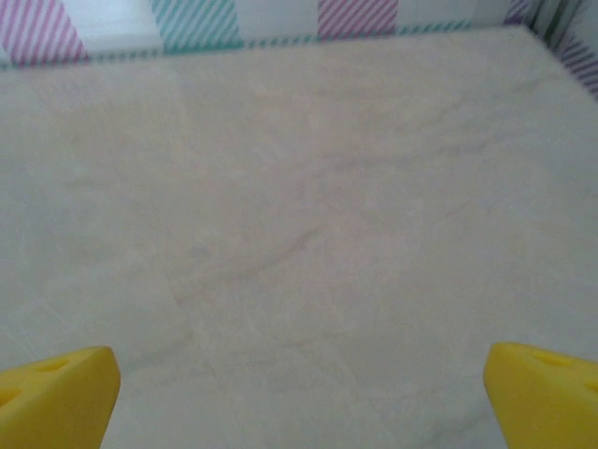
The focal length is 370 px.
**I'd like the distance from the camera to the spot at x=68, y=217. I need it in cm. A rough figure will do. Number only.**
25

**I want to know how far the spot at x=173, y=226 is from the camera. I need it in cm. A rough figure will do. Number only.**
24

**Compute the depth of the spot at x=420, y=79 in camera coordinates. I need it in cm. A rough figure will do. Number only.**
33

